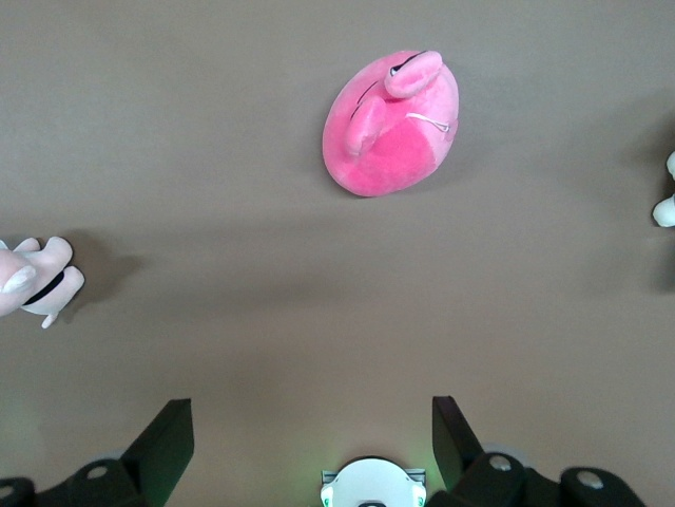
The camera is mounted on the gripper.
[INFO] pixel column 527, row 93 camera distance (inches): 22.3
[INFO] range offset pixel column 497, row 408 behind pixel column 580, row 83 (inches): 5.2
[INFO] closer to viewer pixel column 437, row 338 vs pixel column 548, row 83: pixel column 548, row 83
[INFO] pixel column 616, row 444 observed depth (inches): 27.4
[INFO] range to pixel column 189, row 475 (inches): 30.1
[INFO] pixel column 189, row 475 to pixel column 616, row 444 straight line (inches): 30.3
